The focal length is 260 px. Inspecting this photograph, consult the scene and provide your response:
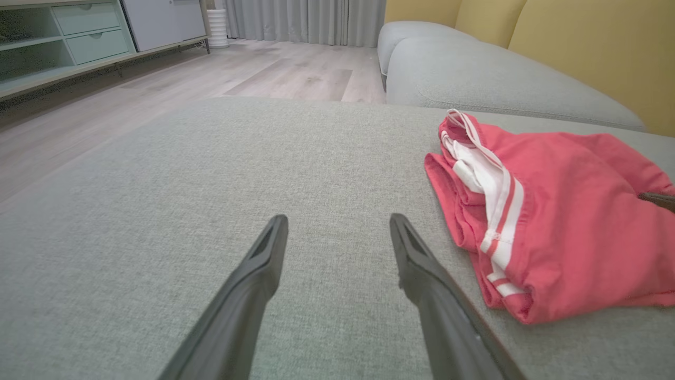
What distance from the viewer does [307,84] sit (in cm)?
178.6

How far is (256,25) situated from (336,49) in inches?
45.63

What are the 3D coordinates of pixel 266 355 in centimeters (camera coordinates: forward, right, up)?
(12.8, -3.6, -7.6)

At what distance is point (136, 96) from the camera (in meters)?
1.477

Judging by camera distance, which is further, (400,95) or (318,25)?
(318,25)

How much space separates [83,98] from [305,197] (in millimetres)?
2036

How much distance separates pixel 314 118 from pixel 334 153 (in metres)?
0.099

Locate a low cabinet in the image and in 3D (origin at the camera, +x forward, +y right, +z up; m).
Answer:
[79, 31], at (1.325, -1.436, 0.951)

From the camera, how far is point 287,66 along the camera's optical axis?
220.4 centimetres

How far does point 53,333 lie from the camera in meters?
0.127

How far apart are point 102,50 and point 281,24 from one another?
2.264 meters

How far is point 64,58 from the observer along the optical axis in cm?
130.8

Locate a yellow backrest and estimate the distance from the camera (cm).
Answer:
[579, 48], 84.1 cm

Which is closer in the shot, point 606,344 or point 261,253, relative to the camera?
point 261,253

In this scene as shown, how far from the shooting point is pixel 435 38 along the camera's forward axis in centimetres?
121.3

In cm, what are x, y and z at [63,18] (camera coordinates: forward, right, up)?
(123.2, -144.2, 97.2)

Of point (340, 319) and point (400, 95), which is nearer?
point (340, 319)

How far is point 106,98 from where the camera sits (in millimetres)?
1455

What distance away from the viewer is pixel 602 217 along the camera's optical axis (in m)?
0.160
